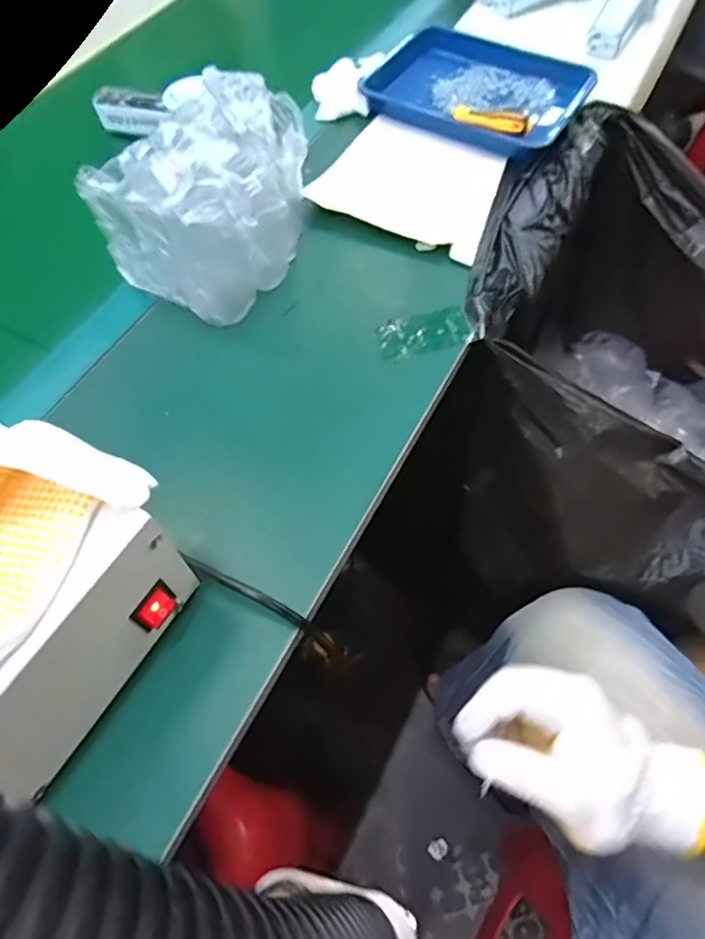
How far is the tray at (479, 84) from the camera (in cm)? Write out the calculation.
Edges: (379, 66), (570, 119)
Real span ≈ 21.4 cm
Apparent span = √((570 − 379)² + (119 − 66)²) = 198 px
Focal length ≈ 580 px
Depth = focal length × real span / apparent span = 580 × 21.4 / 198 = 62.7 cm
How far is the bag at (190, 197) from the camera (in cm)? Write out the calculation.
Edges: (121, 275), (300, 110)
Real span ≈ 19.6 cm
Apparent span = √((300 − 121)² + (275 − 110)²) = 243 px
Depth = focal length × real span / apparent span = 580 × 19.6 / 243 = 46.8 cm
